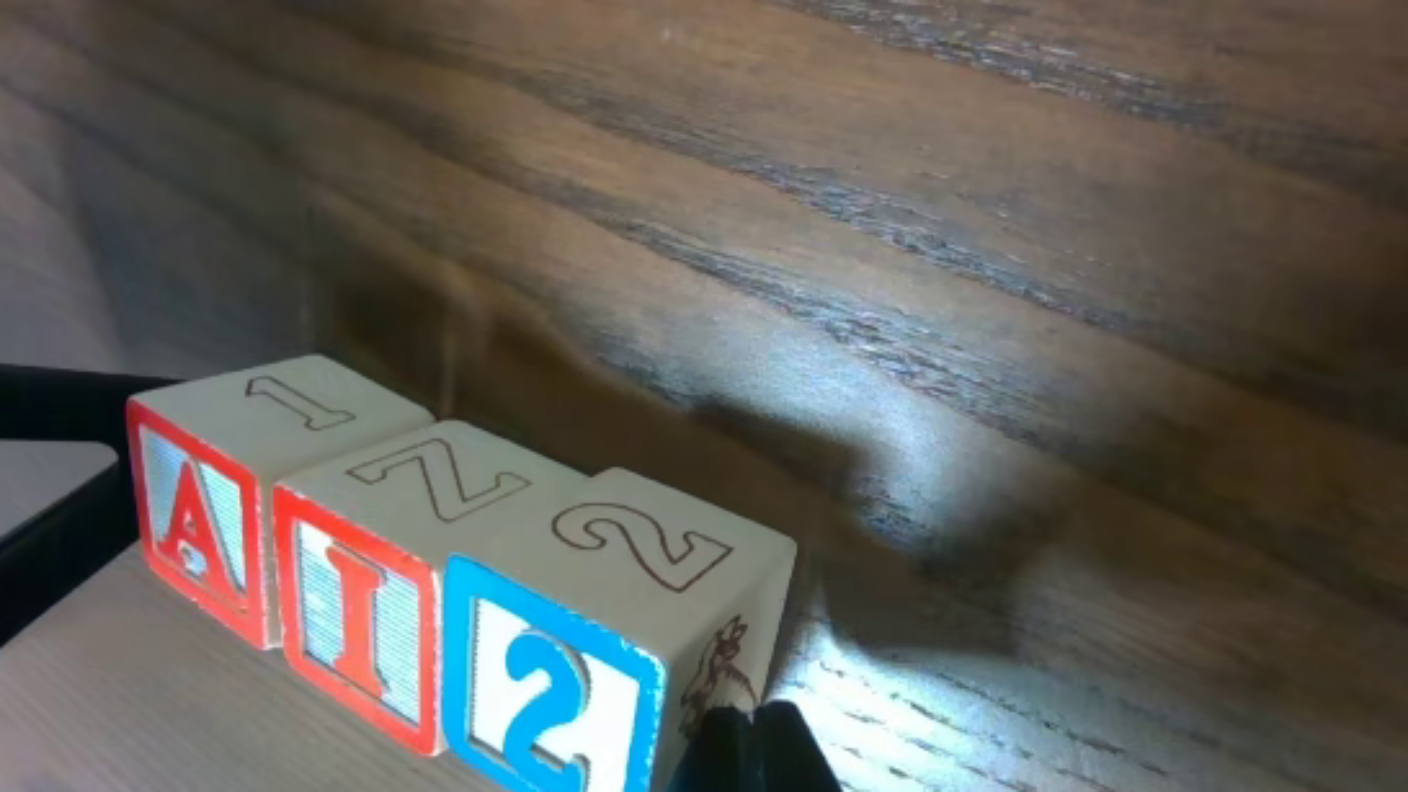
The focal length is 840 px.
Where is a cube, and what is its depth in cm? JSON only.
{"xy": [413, 501], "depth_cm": 10.2}
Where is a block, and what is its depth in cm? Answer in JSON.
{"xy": [228, 429], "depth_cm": 11.3}
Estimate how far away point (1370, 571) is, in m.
0.076
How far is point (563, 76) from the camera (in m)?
0.101
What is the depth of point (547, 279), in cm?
11.1
